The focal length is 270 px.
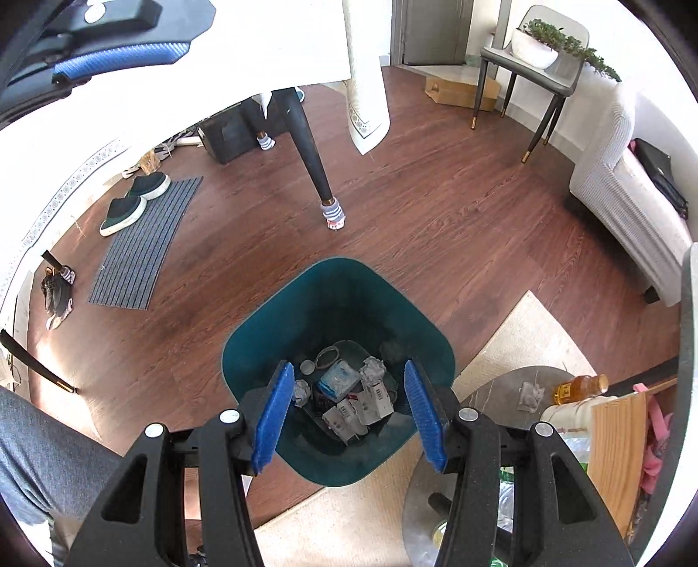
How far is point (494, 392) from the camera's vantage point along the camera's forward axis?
390mm

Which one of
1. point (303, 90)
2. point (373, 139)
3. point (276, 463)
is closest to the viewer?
point (373, 139)

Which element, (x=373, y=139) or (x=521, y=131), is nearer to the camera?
(x=373, y=139)

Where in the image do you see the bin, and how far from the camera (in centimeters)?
(337, 305), 43.6 centimeters

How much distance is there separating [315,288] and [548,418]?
17.86 inches

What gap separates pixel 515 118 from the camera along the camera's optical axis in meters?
1.088

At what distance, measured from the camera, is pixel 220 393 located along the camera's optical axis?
52.6 centimetres

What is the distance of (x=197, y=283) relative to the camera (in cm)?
65.7

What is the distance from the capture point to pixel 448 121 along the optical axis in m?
1.023

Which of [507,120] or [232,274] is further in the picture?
[507,120]

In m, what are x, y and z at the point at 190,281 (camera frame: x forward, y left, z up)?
(0.660, 0.444, 0.035)

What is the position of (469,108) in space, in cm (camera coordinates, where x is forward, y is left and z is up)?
(112.2, -67.7, 103.7)

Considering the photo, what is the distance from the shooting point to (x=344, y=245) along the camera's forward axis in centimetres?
69.2

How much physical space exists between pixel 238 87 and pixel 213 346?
1.783ft

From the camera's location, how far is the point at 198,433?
6.7 centimetres

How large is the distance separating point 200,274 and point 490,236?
0.843 metres

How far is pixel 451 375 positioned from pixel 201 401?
21.21 inches

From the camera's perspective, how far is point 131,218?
2.532 feet
